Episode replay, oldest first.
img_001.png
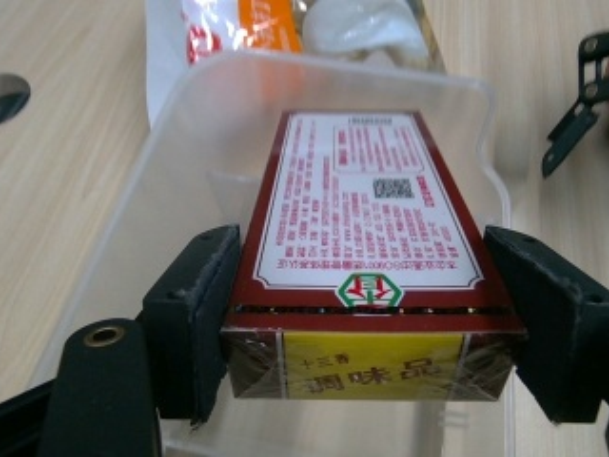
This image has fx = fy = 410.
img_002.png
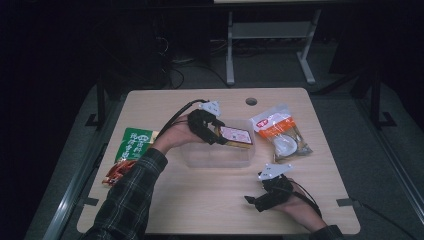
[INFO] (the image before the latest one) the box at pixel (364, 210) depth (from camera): 10.5cm.
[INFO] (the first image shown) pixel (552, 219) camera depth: 23.4cm.
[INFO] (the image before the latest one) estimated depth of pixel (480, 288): 8.3cm.
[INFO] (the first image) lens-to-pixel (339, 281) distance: 8.5cm.
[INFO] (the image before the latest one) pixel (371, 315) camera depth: 7.8cm.
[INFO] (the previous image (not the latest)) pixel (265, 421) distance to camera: 19.1cm.
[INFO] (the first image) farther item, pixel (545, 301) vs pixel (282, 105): Pixel (282, 105).
